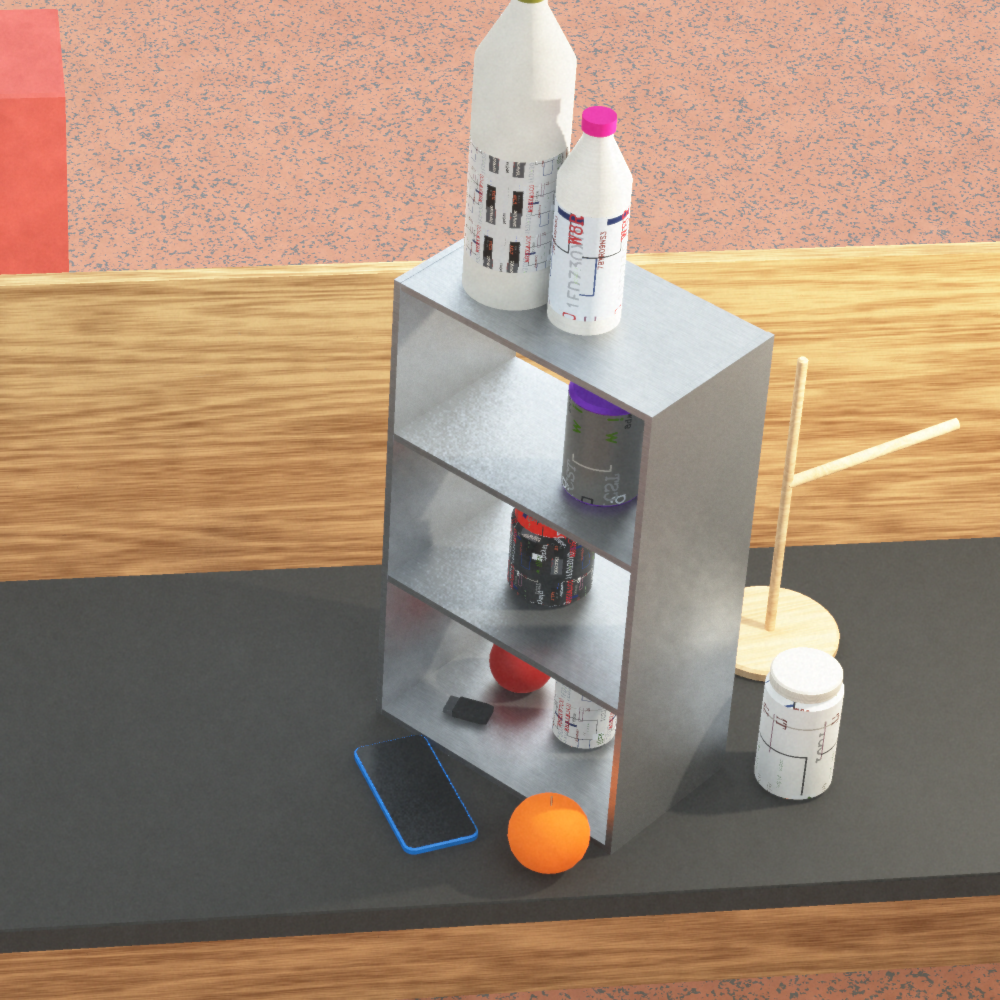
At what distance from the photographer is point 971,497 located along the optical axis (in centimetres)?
412.4

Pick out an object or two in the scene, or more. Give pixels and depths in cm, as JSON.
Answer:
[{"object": "phone", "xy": [415, 794], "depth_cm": 356.2}, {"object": "bottle", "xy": [590, 230], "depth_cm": 323.8}]

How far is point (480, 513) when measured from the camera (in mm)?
3641

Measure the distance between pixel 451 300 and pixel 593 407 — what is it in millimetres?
159

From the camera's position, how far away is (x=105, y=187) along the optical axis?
19.195ft

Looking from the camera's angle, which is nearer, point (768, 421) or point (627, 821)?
point (627, 821)

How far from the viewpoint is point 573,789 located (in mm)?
3581

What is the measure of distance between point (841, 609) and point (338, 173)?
226.0 centimetres

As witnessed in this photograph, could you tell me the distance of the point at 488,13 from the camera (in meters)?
6.340

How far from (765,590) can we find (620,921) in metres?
0.753

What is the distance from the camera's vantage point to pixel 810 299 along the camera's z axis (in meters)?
3.930

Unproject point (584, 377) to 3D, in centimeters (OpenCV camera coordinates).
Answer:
(7.3, -10.6, 325.5)

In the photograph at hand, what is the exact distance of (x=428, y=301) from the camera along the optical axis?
334.1cm

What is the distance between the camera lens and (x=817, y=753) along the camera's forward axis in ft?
11.671

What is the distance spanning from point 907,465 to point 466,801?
771 mm

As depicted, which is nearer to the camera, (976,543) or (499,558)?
(499,558)

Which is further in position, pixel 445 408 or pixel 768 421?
pixel 768 421

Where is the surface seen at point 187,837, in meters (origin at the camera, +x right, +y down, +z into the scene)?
(-0.292, 0.316, 3.510)
